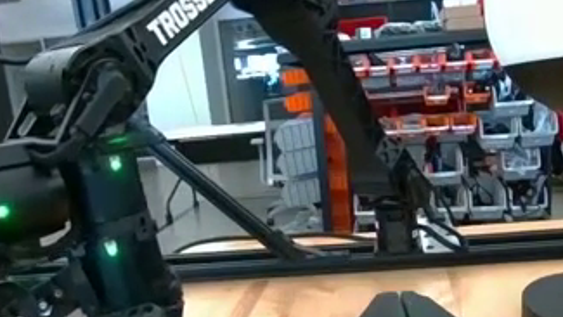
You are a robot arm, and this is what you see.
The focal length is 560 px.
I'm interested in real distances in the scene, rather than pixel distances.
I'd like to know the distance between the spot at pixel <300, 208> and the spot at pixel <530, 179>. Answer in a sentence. The vector from the spot at pixel <300, 208> to the spot at pixel <530, 179> has a length of 1.18 m.
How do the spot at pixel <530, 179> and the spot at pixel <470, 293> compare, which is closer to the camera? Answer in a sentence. For the spot at pixel <530, 179> versus the spot at pixel <470, 293>, closer to the camera is the spot at pixel <470, 293>.
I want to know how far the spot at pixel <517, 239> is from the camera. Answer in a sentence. The distance from the camera to the spot at pixel <517, 239> is 0.73 m.
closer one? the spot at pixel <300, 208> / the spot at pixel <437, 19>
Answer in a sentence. Comparing the spot at pixel <300, 208> and the spot at pixel <437, 19>, the smaller distance from the camera belongs to the spot at pixel <437, 19>.
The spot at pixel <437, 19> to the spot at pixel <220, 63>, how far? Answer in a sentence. The distance of the spot at pixel <437, 19> from the spot at pixel <220, 63> is about 2.79 m.
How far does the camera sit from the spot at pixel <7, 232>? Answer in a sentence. The photo places the spot at pixel <7, 232> at a depth of 0.36 m.
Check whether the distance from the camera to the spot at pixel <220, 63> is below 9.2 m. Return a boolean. True
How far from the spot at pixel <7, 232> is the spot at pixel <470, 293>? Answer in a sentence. The spot at pixel <470, 293> and the spot at pixel <7, 232> are 0.47 m apart.
